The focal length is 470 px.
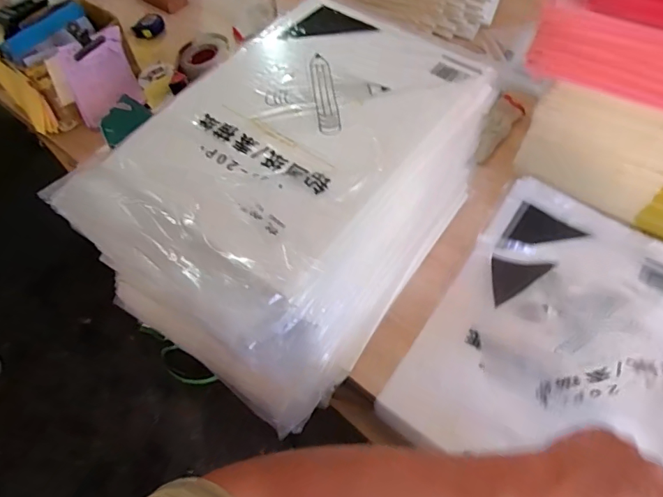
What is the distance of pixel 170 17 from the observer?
1157 millimetres

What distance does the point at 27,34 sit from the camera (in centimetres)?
91.6

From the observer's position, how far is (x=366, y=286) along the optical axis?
59.4 centimetres

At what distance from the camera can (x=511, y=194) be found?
2.754ft

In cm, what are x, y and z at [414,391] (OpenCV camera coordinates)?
(11.8, 20.3, 69.5)

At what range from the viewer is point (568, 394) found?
53.6 centimetres

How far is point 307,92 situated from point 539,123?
0.391 metres

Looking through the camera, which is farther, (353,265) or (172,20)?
(172,20)

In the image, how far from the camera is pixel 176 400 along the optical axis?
1.454 m

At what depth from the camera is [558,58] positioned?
66.2 cm

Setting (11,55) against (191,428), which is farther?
(191,428)

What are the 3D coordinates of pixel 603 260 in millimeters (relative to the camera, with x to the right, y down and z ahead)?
(433, 16, 774)

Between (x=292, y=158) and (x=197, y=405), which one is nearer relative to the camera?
(x=292, y=158)

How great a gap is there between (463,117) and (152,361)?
1217 mm

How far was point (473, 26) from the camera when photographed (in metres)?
1.070

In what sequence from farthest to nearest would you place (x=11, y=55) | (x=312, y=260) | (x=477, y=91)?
(x=11, y=55) > (x=477, y=91) > (x=312, y=260)

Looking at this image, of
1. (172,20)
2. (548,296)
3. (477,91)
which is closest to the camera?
(477,91)

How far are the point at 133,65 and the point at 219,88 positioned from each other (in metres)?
0.517

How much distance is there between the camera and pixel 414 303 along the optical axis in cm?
83.0

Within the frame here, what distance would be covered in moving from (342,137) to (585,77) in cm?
38.0

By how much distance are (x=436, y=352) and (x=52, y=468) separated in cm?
124.7

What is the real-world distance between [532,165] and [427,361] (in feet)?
1.271

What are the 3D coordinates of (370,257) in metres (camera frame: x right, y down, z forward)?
(0.047, 0.010, 0.576)
